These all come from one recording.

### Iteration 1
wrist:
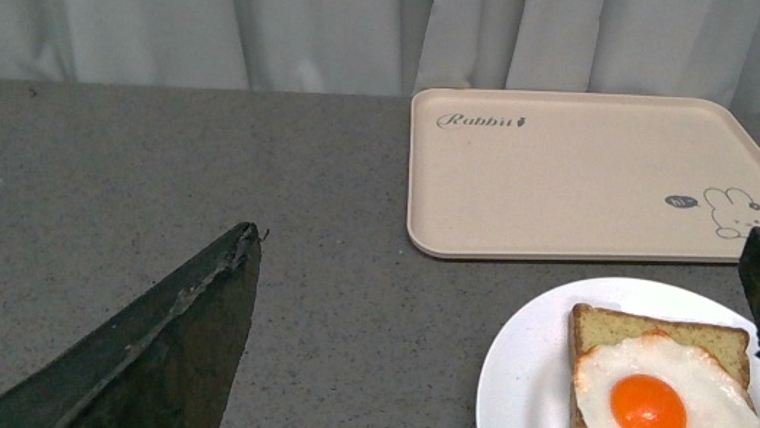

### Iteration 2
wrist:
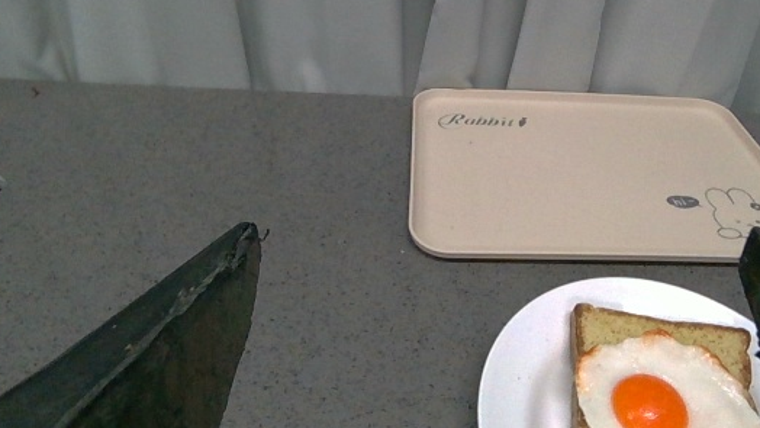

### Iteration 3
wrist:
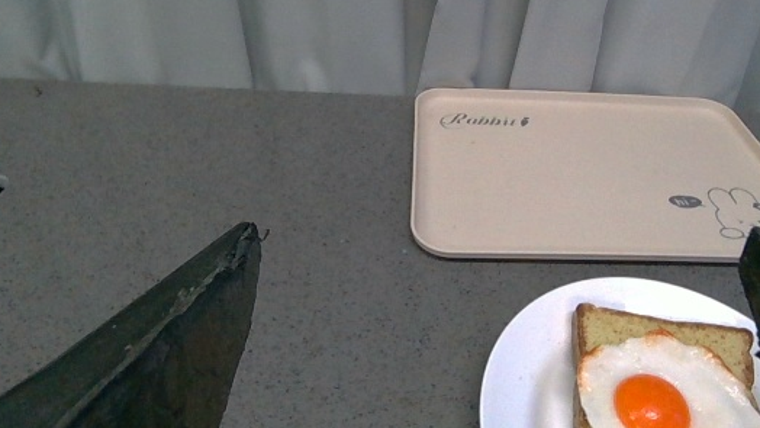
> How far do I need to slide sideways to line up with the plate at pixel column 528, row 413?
4.2 centimeters to the right.
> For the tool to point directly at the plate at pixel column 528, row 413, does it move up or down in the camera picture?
Down.
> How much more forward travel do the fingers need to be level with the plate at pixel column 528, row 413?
About 13.7 centimeters.
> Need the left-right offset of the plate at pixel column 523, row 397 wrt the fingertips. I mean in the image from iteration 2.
4.0 centimeters to the right.
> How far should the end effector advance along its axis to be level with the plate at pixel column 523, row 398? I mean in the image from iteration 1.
About 14.7 centimeters.
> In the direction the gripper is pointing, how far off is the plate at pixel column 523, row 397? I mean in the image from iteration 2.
About 14.7 centimeters.
